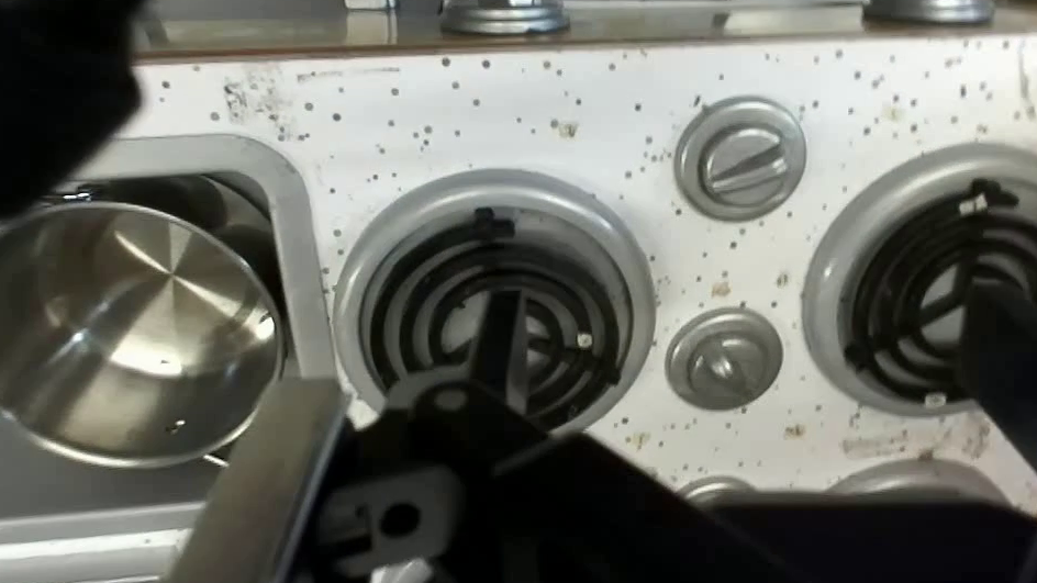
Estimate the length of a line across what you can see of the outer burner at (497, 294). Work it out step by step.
Actual size: about 12.2 cm
Endpoints: (342, 278), (653, 312)
Size in pixels = sqrt((653 - 342)^2 + (312 - 278)^2) = 313 px
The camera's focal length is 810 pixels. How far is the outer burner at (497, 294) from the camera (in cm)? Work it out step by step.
Depth = focal length * actual size / size in pixels = 810 * 12.2 / 313 = 31.6 cm
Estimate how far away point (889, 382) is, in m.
0.355
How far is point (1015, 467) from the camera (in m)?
0.404
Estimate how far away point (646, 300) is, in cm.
32.6
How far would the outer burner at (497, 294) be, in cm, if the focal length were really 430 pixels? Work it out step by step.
Depth = focal length * actual size / size in pixels = 430 * 12.2 / 313 = 16.8 cm
